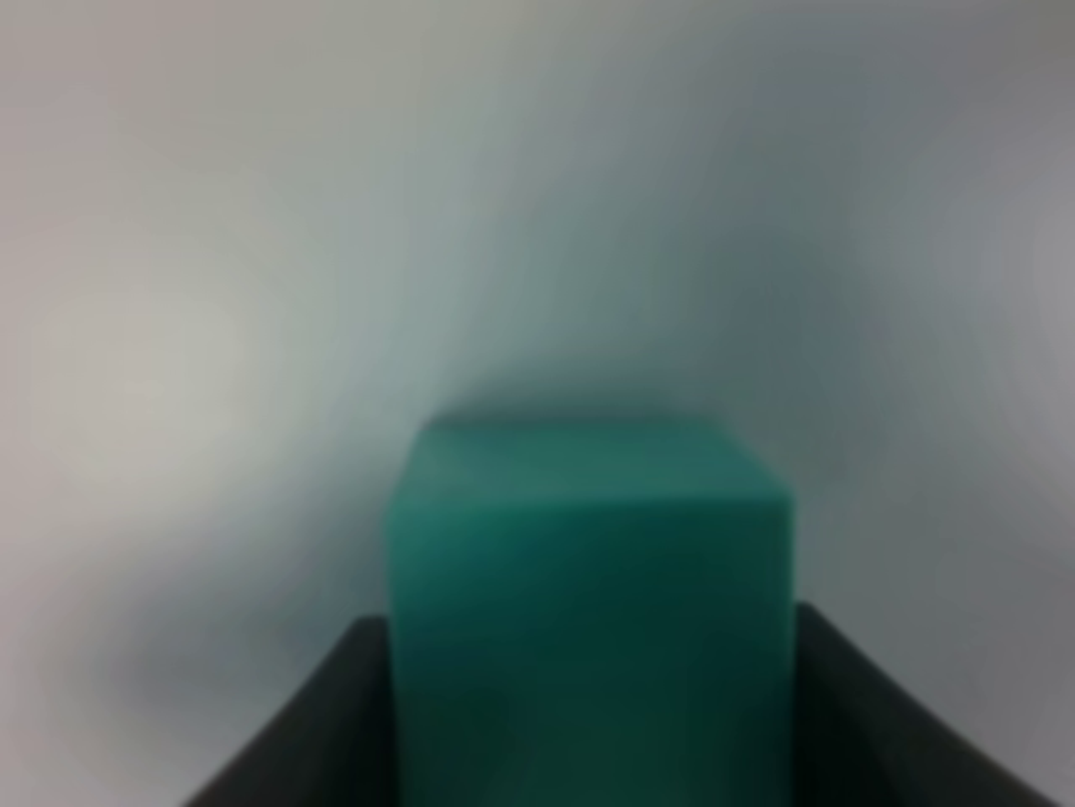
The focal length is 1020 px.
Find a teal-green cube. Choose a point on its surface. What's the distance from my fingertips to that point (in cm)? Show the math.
Where the fingertips would meet: pixel (562, 660), depth ≈ 12.0 cm
Teal-green cube: pixel (592, 572), depth ≈ 10.5 cm
Ahead = object depth − fingertip depth = 10.5 − 12.0 = -1.5 cm
Right of the fingertips ≈ 0.3 cm
Down from the fingertips ≈ -1.3 cm
Total distance = √(ahead² + right² + down²) = √((-1.5)² + 0.3² + (-1.3)²) = 2.0 cm
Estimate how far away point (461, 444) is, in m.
0.120
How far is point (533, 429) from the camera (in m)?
0.124
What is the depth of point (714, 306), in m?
0.122
